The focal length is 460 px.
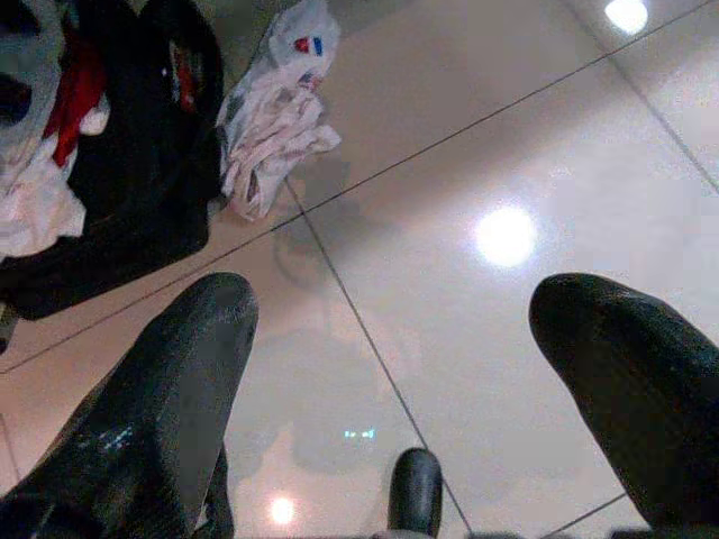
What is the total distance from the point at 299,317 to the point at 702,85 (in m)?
0.73

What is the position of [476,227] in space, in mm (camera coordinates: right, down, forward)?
(183, -56, 708)

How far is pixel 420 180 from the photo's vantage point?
0.73 metres

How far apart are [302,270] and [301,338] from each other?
4.19 inches

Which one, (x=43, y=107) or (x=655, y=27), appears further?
(x=655, y=27)

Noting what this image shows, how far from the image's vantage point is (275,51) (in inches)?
29.50

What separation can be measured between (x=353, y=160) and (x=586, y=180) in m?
0.37

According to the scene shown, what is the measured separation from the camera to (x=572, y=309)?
90 mm

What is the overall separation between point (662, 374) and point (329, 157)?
711 millimetres

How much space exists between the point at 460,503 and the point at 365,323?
0.908 ft

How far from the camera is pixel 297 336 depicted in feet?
2.31

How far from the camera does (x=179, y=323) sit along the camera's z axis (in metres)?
0.07

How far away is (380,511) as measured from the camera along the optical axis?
634mm

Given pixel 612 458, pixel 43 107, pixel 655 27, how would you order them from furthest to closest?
pixel 655 27 > pixel 43 107 > pixel 612 458

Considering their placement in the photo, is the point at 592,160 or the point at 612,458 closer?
the point at 612,458

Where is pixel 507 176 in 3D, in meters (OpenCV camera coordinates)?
(0.235, -0.137, 0.725)

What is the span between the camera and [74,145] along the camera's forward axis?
59.1 cm

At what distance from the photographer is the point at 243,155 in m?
0.71

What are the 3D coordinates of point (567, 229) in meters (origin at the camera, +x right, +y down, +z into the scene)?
(0.317, -0.051, 0.694)

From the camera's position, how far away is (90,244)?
619 millimetres

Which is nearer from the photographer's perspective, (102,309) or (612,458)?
(612,458)

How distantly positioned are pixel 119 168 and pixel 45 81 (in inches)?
4.96

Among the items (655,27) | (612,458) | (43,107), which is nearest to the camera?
(612,458)
